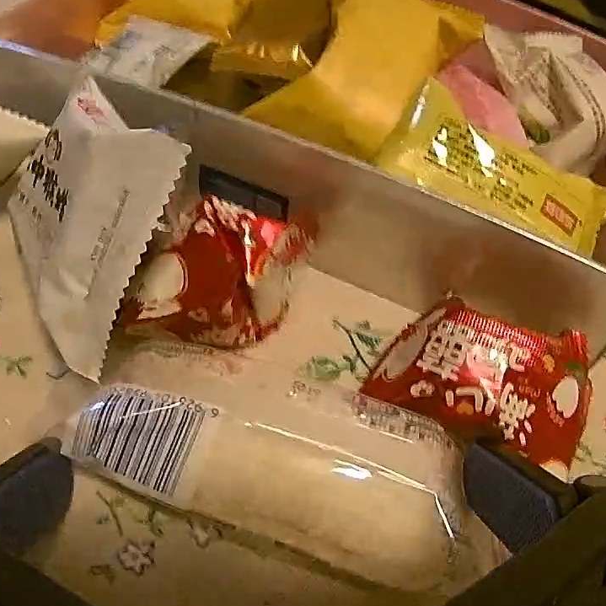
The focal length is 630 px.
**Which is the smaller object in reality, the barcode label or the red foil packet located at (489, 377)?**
The barcode label.

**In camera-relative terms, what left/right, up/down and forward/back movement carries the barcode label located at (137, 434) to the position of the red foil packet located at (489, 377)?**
Right by 0.083 m, up by 0.011 m and forward by 0.010 m.

